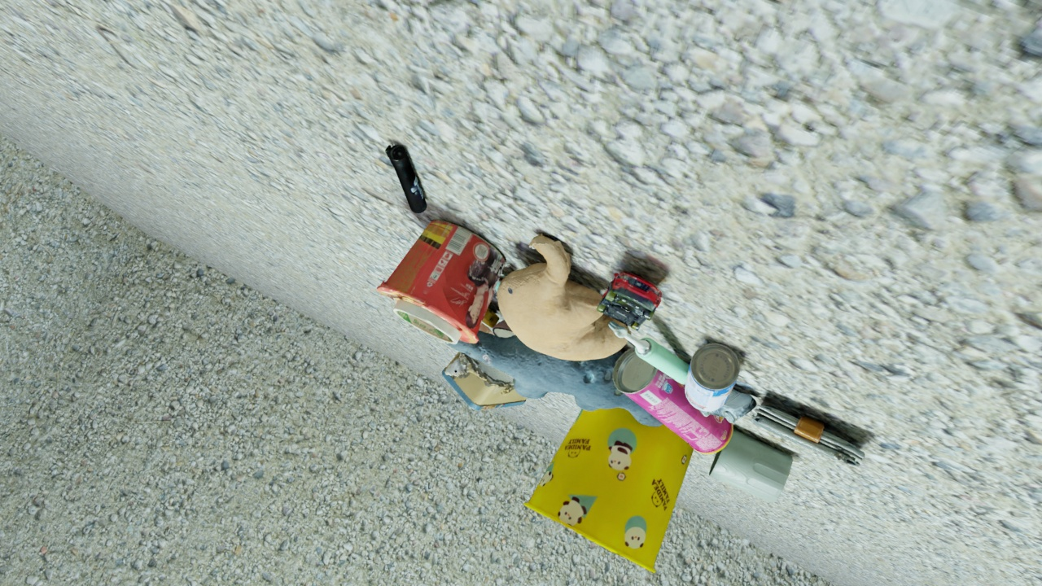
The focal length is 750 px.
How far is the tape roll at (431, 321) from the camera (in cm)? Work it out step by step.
Opposite edges: (395, 304), (459, 339)
True span parallel to the image plane ≈ 8.8 cm
Apparent span = √((459 - 395)² + (339 - 304)²) = 73 px
Distance = focal length · true span / apparent span = 750 · 8.8 / 73 = 90.4 cm
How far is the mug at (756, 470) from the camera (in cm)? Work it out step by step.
Opposite edges: (717, 453), (784, 484)
True span parallel to the image plane ≈ 11.7 cm
Apparent span = √((784 - 717)² + (484 - 453)²) = 74 px
Distance = focal length · true span / apparent span = 750 · 11.7 / 74 = 118.6 cm
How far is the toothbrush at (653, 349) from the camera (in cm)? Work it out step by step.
Opposite edges: (609, 324), (687, 375)
True span parallel to the image plane ≈ 10.9 cm
Apparent span = √((687 - 609)² + (375 - 324)²) = 93 px
Distance = focal length · true span / apparent span = 750 · 10.9 / 93 = 87.9 cm
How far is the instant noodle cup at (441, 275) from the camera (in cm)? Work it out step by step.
Opposite edges: (487, 241), (417, 327)
True span parallel to the image plane ≈ 13.7 cm
Apparent span = √((487 - 417)² + (327 - 241)²) = 111 px
Distance = focal length · true span / apparent span = 750 · 13.7 / 111 = 92.6 cm
